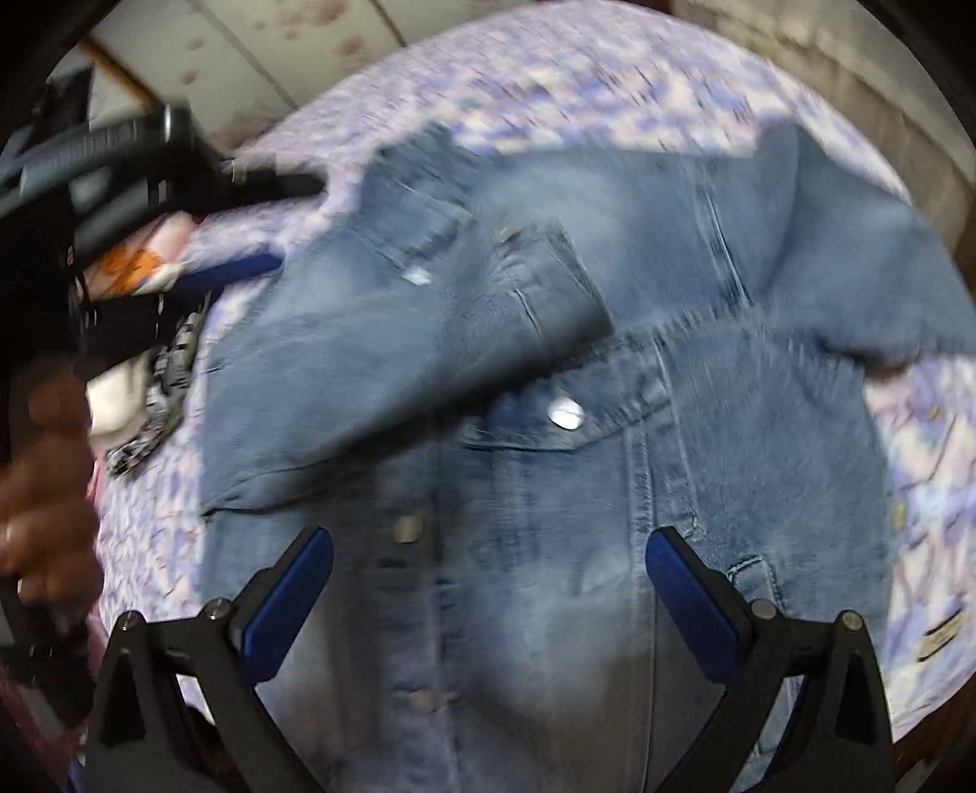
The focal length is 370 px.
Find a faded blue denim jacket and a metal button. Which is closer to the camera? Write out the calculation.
Faded blue denim jacket: pixel (486, 640), depth ~ 19.0 cm
Metal button: pixel (564, 411), depth ~ 22.2 cm
Comparison: 19.0 < 22.2
Closer: faded blue denim jacket
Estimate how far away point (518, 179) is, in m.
0.305
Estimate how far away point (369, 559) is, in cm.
23.2
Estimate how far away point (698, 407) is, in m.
0.190
